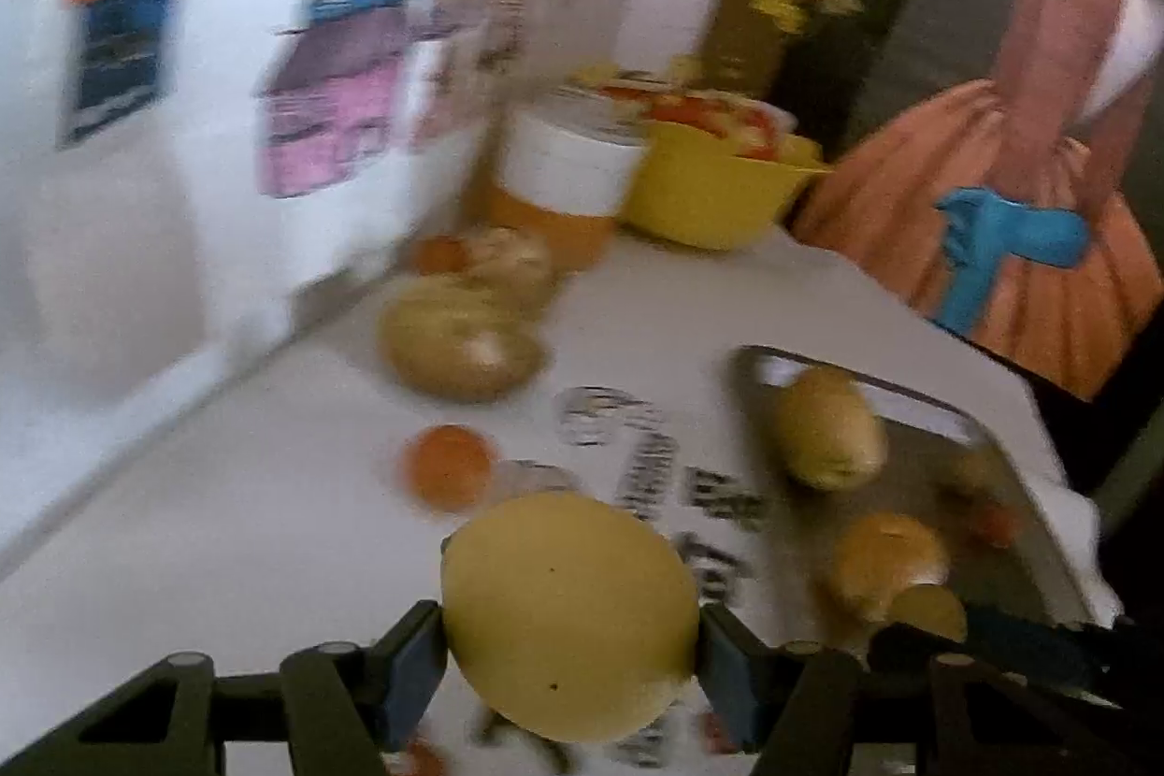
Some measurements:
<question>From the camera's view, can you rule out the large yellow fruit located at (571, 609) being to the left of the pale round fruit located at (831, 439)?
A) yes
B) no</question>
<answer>B) no</answer>
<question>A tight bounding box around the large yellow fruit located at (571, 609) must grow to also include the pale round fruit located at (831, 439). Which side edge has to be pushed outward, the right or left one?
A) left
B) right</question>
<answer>B) right</answer>
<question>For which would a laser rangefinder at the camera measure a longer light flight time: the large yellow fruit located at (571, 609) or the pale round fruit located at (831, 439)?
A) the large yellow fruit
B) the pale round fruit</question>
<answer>B) the pale round fruit</answer>
